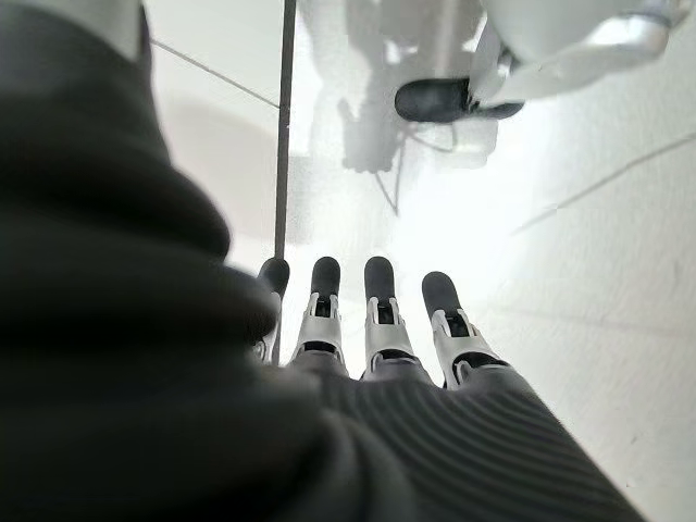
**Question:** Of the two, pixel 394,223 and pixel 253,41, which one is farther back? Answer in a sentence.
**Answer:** Pixel 394,223 is the more distant one.

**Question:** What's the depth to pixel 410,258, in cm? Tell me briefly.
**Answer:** Close to 60.2 centimetres.

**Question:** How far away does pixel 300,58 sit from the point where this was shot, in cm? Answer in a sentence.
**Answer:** I'd say 57.0 centimetres.

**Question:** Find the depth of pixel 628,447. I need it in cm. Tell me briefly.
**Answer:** 58.3 centimetres from the camera.

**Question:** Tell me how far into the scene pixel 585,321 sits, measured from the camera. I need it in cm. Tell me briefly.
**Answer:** 55.7 centimetres or so.

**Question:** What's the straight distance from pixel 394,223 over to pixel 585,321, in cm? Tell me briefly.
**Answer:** 37.0 centimetres

